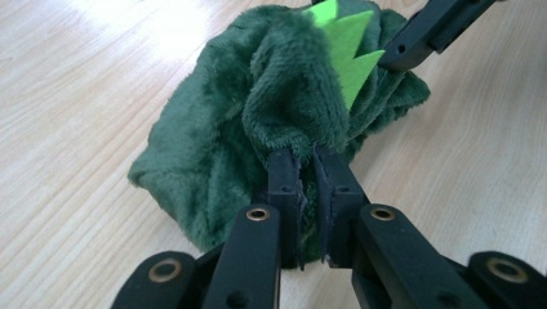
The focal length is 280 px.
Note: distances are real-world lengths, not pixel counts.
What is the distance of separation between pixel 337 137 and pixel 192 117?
0.070 metres

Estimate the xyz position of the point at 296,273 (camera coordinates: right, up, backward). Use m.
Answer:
(0.012, -0.063, -0.149)

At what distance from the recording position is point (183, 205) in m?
0.114

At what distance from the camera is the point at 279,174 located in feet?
0.268

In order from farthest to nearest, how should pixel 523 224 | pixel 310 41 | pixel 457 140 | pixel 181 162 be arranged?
1. pixel 457 140
2. pixel 523 224
3. pixel 181 162
4. pixel 310 41

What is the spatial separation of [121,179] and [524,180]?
0.247 metres

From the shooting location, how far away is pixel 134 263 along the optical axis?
0.158 meters

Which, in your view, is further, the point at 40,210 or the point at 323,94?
the point at 40,210

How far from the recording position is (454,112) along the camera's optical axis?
0.608 feet

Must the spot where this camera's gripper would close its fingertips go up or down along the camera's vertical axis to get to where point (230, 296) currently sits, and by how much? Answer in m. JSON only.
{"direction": "down", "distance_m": 0.017}

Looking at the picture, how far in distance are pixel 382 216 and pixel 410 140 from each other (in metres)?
0.128

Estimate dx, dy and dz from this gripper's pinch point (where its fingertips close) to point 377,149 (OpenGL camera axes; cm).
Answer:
(5.6, 1.0, -6.4)

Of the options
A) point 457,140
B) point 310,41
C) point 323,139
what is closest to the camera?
point 310,41

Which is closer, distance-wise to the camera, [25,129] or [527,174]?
[527,174]

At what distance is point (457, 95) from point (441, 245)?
0.105m

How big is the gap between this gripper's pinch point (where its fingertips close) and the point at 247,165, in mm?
21

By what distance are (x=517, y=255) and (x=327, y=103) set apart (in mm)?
144

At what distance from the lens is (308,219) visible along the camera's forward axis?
9.1 cm

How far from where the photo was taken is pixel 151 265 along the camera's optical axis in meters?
0.057

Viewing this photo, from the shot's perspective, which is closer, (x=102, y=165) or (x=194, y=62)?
(x=102, y=165)

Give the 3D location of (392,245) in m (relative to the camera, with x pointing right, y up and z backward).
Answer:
(0.025, -0.019, -0.058)

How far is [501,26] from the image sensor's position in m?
0.217

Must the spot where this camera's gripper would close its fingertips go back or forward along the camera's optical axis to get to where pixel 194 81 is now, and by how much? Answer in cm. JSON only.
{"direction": "forward", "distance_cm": 3.2}

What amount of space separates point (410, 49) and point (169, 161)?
4.31 inches

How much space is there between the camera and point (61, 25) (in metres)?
0.268

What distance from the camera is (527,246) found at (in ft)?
0.479

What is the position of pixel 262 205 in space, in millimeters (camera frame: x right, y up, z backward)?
(-3, -13, -74)
